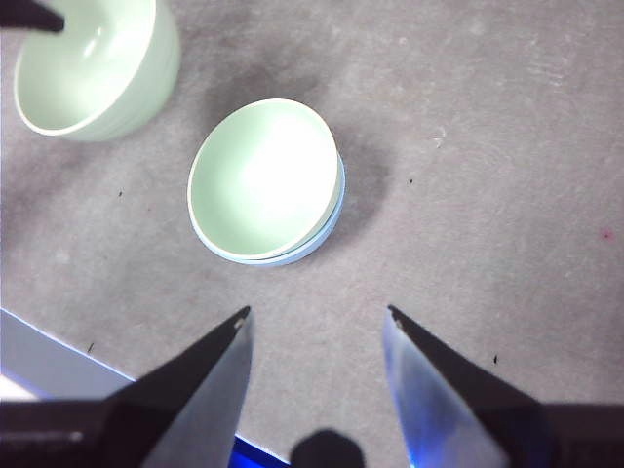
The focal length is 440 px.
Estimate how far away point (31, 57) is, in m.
0.390
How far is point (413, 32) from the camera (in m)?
0.466
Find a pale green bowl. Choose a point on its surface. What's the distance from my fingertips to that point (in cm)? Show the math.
Where the fingertips would meet: pixel (319, 317), depth ≈ 13.4 cm
Pale green bowl: pixel (94, 80), depth ≈ 42.4 cm
Forward = object depth − fingertip depth = 42.4 − 13.4 = 29.0 cm
Right of the fingertips ≈ -21.6 cm
Down from the fingertips ≈ -17.2 cm
Straight-line distance = √(forward² + right² + down²) = √(29.0² + (-21.6)² + (-17.2)²) = 40.0 cm
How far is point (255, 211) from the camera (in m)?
0.398
